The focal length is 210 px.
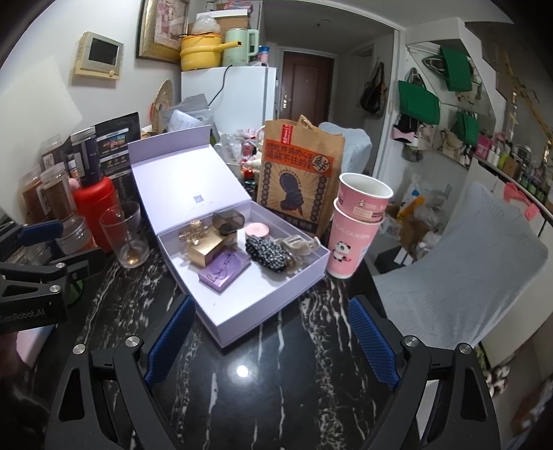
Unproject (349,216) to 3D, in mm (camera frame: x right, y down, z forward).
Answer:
(114, -30, 299)

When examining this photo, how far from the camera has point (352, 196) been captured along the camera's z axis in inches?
11.04

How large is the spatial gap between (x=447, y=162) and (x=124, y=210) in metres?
2.483

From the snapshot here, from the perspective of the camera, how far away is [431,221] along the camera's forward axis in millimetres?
1458

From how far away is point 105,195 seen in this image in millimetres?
327

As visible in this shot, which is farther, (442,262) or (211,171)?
(442,262)

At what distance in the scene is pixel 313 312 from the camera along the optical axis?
0.317 metres

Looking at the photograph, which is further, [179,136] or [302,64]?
[302,64]

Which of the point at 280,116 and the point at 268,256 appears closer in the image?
the point at 268,256

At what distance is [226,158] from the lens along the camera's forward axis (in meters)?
0.583

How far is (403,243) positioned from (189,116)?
182.6 centimetres

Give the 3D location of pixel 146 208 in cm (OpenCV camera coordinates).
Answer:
(-25.0, -5.4, 36.7)

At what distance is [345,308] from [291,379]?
149mm

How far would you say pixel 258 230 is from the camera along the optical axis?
0.439 meters

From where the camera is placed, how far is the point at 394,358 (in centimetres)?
6.4

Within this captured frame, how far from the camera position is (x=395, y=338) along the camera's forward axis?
73 millimetres

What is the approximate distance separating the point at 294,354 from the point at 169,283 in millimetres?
241

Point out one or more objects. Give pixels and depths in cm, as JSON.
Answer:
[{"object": "open lavender box", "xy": [277, 298], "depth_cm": 29.2}, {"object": "printed paper bag", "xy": [299, 177], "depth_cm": 39.6}]
